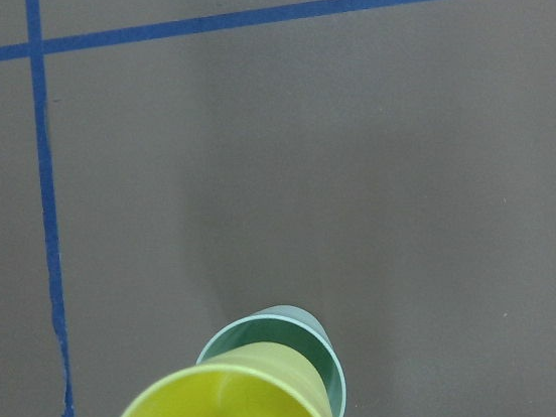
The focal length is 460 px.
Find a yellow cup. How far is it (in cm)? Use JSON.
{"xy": [252, 405], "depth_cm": 21.4}
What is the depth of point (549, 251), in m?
0.302
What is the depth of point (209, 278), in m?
0.318
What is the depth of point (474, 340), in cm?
30.5
